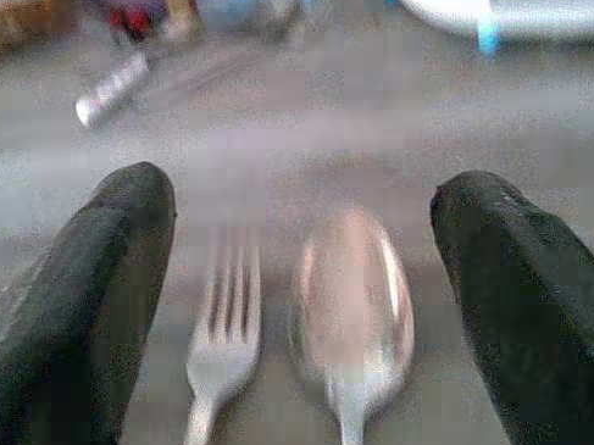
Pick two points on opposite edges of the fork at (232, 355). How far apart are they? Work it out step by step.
True size ≈ 2.4 cm
Edges: (188, 348), (258, 359)
Size in pixels = √((258 - 188)² + (359 - 348)²) = 71 px
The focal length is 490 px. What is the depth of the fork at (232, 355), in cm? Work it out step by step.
Depth = focal length · true size / size in pixels = 490 · 2.4 / 71 = 16.6 cm
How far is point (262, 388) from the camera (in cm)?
15.2
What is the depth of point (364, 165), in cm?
24.1
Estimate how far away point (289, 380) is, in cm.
15.2
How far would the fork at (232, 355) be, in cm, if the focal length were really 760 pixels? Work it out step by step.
Depth = focal length · true size / size in pixels = 760 · 2.4 / 71 = 25.7 cm
